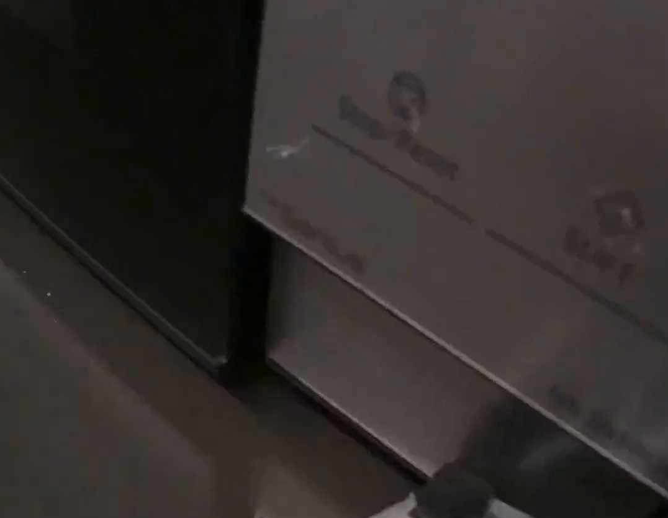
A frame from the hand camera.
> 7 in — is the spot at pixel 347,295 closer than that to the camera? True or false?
true
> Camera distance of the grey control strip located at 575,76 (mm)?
62 mm
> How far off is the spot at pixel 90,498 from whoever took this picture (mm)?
120 mm
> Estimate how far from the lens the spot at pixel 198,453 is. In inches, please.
5.2 in
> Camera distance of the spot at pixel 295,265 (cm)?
11.5 cm
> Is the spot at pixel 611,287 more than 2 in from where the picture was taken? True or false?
true
